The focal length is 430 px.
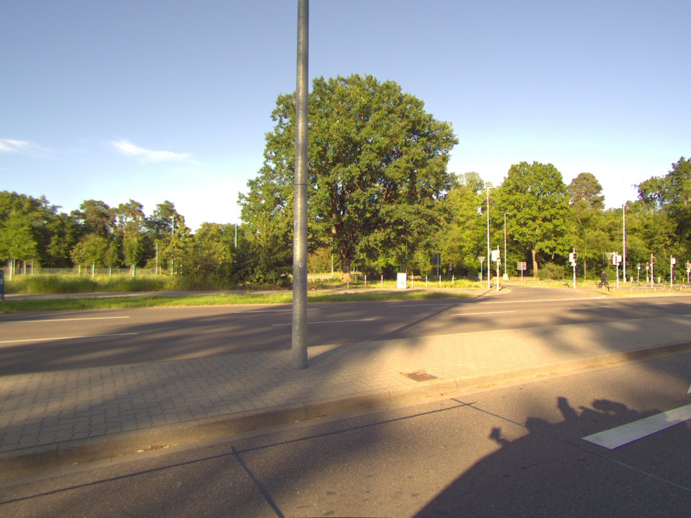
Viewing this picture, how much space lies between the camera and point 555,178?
247ft

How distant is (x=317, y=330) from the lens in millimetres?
9132

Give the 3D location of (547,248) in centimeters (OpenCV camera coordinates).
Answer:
(3613, -172, 7630)

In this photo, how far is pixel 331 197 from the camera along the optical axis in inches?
1716

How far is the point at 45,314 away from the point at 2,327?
2.78 meters

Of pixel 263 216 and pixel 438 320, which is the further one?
pixel 263 216

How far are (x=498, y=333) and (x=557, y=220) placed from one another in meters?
74.7

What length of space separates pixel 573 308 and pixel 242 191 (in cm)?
3573

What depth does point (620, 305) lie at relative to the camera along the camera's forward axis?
16.4m

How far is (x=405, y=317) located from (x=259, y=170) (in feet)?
120

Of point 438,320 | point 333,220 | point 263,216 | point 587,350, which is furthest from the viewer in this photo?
point 333,220

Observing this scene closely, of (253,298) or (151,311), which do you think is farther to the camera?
(253,298)

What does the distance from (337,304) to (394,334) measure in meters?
6.79

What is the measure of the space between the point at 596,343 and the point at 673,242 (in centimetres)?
8189

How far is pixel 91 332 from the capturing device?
8407 millimetres

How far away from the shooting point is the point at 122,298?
622 inches

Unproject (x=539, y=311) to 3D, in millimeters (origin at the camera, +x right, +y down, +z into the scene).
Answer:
(6236, 1617, 13723)

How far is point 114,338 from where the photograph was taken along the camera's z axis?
26.0 feet

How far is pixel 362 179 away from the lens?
1588 inches

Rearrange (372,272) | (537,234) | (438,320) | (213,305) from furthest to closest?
(537,234), (372,272), (213,305), (438,320)

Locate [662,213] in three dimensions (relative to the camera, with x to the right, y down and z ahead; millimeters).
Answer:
(53598, -7351, 72226)

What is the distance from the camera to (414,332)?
8872 mm

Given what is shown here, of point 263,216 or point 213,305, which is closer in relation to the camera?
point 213,305
